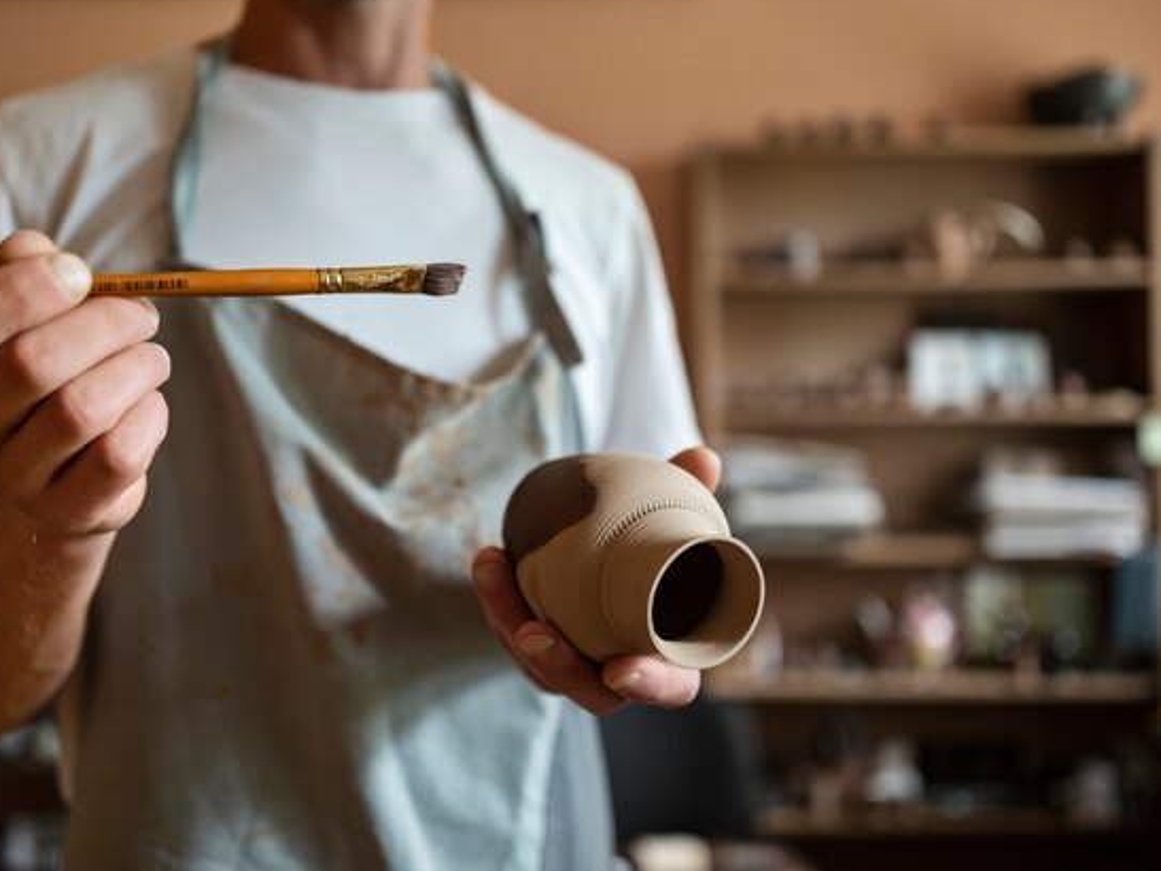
[request] What's the real length of the shelf board at <939, 687>, longest dimension?
[reply] Approx. 0.67 m
[request] From the shelf board at <939, 687>, how far is the white t-shirt at <321, 217>?
[reply] Approx. 2.20 m
[request] Tell me which of the shelf board at <939, 687> and the white t-shirt at <321, 217> sits nearer to the lens.
[reply] The white t-shirt
